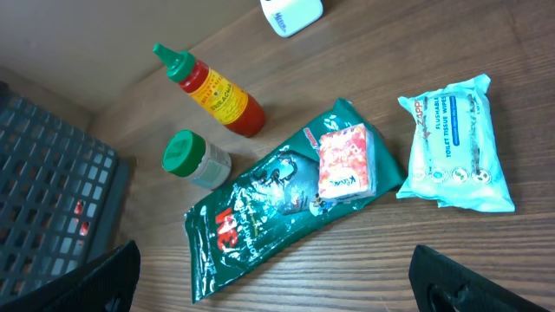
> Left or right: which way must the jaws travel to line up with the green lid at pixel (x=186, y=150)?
left
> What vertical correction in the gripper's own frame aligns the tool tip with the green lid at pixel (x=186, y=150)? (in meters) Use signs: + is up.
-0.081
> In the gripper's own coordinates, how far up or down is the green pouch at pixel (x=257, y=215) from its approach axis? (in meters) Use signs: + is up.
-0.143
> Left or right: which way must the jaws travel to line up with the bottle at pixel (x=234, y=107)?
left
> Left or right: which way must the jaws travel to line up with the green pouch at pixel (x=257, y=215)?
left
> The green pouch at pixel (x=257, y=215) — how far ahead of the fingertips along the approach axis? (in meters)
0.217
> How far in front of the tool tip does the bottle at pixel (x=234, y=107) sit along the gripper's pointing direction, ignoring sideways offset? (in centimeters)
31.0
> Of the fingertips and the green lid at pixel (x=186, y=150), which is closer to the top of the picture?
the green lid at pixel (x=186, y=150)
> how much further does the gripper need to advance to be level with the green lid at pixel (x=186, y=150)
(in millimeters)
277
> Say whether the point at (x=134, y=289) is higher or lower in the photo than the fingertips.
lower
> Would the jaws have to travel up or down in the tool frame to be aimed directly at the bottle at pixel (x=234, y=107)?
down
